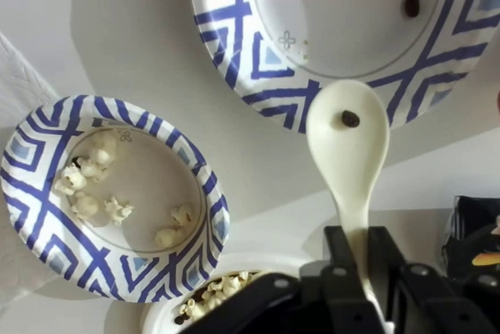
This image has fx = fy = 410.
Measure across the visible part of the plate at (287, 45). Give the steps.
Actual size: about 13.2 cm
Edges: (216, 66), (473, 66)
Size in the image = 473 - 216 = 257 px
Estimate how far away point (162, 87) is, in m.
0.26
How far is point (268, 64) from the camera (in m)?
0.23
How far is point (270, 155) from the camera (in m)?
0.28
